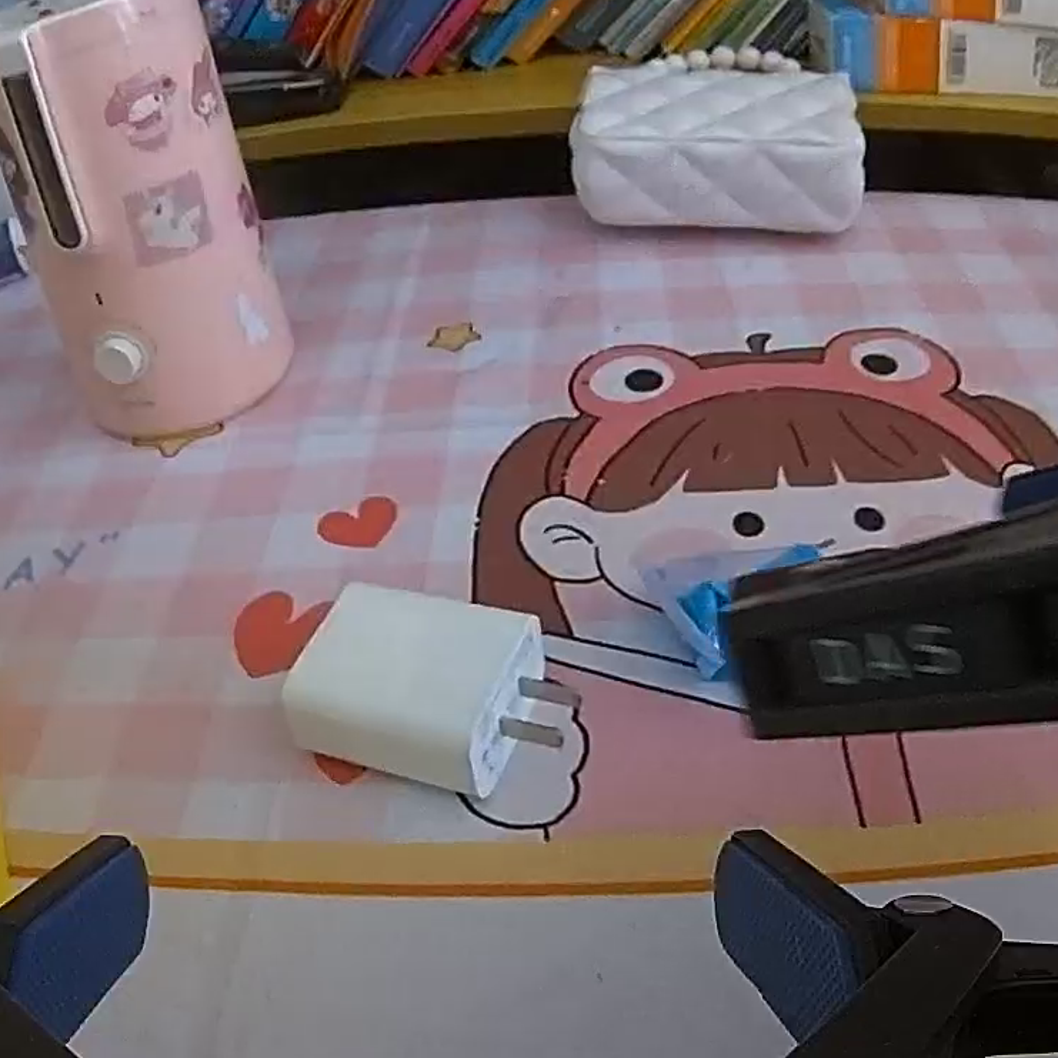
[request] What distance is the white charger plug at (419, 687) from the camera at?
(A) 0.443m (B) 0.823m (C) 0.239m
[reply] C
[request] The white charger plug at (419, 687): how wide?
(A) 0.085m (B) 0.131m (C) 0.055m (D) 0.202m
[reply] C
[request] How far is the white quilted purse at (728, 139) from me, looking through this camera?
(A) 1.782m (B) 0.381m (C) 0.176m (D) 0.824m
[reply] B
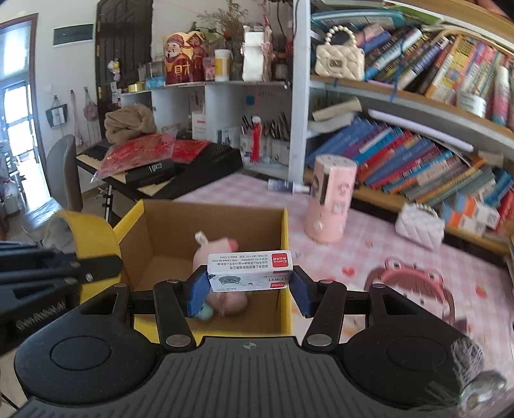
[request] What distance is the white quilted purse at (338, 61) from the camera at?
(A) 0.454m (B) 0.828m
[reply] A
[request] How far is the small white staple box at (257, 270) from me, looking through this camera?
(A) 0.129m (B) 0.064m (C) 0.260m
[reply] A
